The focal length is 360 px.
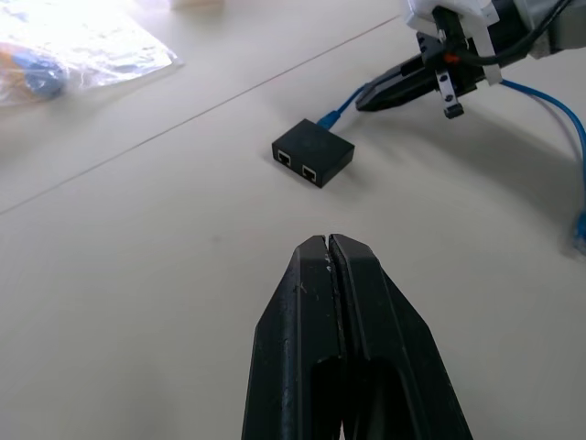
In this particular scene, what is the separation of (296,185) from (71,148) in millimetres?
195

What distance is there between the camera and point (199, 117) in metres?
0.32

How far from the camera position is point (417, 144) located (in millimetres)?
297

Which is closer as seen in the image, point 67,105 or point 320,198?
point 320,198

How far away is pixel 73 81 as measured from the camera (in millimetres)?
325

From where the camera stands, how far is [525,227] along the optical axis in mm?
247

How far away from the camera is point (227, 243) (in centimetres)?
24.5

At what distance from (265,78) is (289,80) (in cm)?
2.4

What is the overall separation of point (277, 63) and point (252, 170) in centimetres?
14.6

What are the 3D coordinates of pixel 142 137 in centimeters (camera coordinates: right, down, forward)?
(-13.0, -7.4, 30.9)

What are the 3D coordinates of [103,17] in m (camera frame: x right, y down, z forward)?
(-0.202, -0.217, 0.376)

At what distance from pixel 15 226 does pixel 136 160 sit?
9.8 centimetres

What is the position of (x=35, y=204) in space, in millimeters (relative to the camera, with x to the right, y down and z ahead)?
(-194, -13, 268)

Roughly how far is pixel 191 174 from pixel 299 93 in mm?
131

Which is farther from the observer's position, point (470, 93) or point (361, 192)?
point (470, 93)

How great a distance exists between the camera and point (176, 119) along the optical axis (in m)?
0.32

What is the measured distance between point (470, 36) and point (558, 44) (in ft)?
0.18

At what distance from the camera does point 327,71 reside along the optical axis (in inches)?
14.01

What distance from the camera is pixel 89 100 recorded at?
336 millimetres

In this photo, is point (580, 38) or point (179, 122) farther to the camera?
point (179, 122)

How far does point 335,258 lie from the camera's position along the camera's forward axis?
79mm
